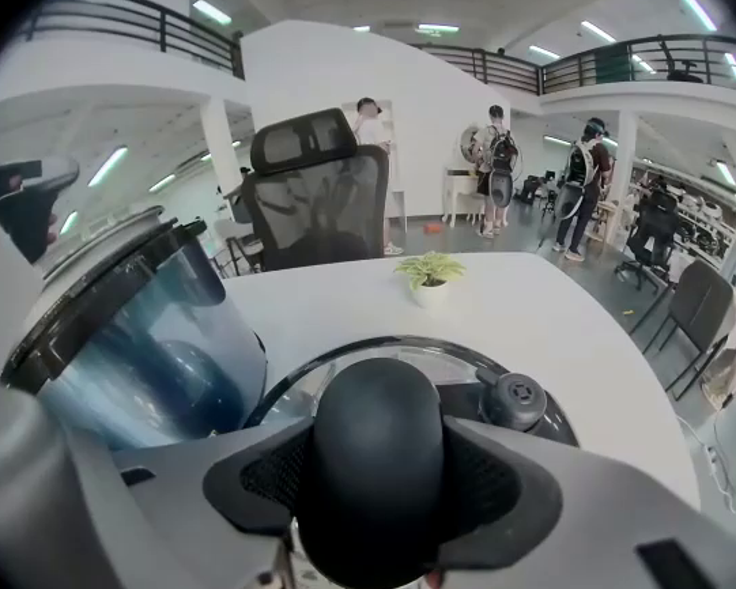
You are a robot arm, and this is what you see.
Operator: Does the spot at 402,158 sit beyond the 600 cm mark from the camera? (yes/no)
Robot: no
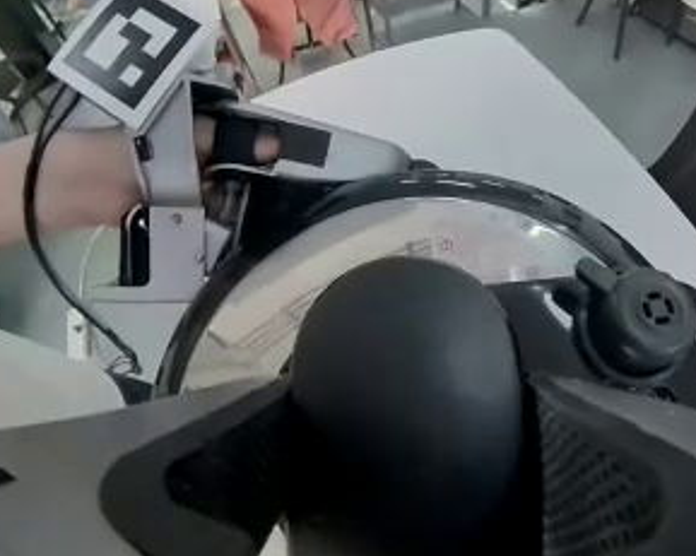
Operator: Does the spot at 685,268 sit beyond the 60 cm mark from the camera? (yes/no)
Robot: no
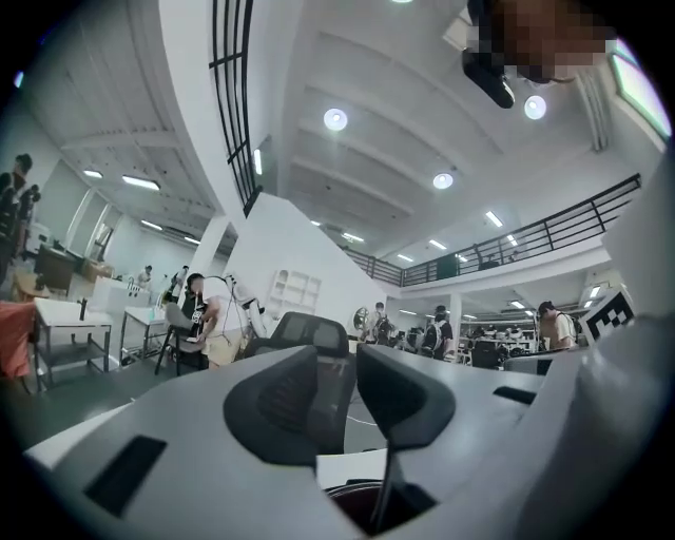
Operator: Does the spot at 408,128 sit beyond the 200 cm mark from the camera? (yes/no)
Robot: yes
